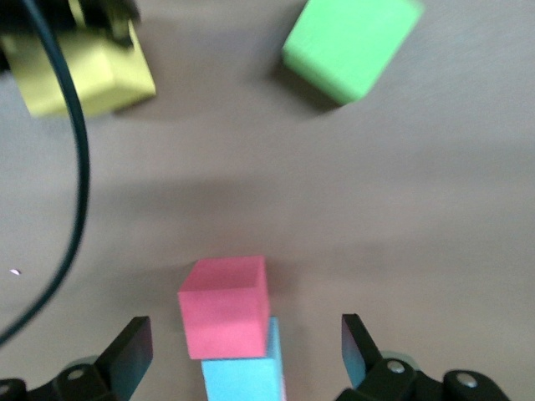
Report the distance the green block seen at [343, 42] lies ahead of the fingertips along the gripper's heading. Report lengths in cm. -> 4.5 cm
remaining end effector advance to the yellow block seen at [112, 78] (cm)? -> 3.9 cm
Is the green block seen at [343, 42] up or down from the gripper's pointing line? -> up
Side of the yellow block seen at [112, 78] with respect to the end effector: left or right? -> left
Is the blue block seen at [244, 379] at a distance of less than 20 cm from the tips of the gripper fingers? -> yes
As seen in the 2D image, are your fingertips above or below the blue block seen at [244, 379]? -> above
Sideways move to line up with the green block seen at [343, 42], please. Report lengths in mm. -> right: 55 mm
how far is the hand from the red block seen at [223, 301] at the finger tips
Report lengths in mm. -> 61 mm
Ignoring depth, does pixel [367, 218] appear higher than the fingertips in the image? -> yes
